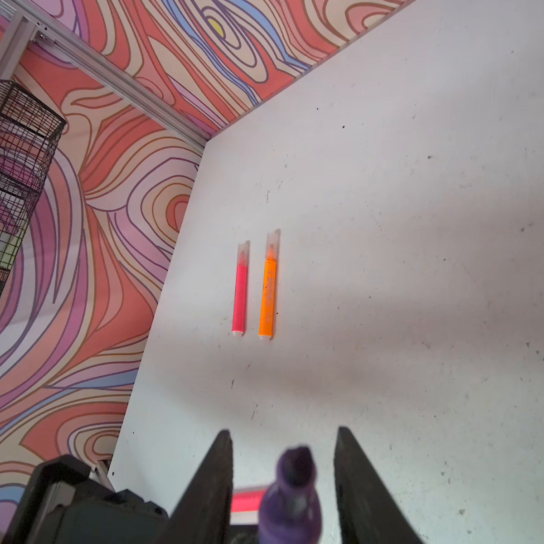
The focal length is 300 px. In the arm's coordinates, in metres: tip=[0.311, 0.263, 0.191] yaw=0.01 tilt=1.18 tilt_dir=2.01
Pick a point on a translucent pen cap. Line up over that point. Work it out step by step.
Translucent pen cap: at (273, 240)
Going straight down, the gripper lands at: (464, 452)
Gap right in the image: about -0.174 m
Gap up in the image: about 0.248 m
Image right, in the arm's axes = (cos(yaw), sin(yaw)) = (cos(0.01), sin(0.01)) = (1.000, 0.010)
Image up, in the arm's axes = (-sin(yaw), cos(yaw)) = (-0.010, 1.000)
Move = gap right * image right + gap up * image up = -0.174 * (1.000, 0.010) + 0.248 * (-0.010, 1.000) = (-0.176, 0.246) m
New position = tip + move = (0.311, 0.263) + (-0.176, 0.246) = (0.135, 0.509) m
Length of the move = sqrt((-0.176)^2 + 0.246^2) = 0.302 m
Lined up to begin with (within 0.02 m)? 0.302 >= 0.02, so no
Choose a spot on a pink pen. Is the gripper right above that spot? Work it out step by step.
Pink pen: at (239, 312)
Going straight down, the gripper lands at: (464, 452)
Gap right in the image: about -0.234 m
Gap up in the image: about 0.163 m
Image right, in the arm's axes = (cos(yaw), sin(yaw)) = (cos(0.01), sin(0.01)) = (1.000, 0.010)
Image up, in the arm's axes = (-sin(yaw), cos(yaw)) = (-0.010, 1.000)
Move = gap right * image right + gap up * image up = -0.234 * (1.000, 0.010) + 0.163 * (-0.010, 1.000) = (-0.236, 0.161) m
New position = tip + move = (0.311, 0.263) + (-0.236, 0.161) = (0.075, 0.424) m
Length of the move = sqrt((-0.236)^2 + 0.161^2) = 0.286 m
Lined up (within 0.02 m)? 0.286 >= 0.02, so no
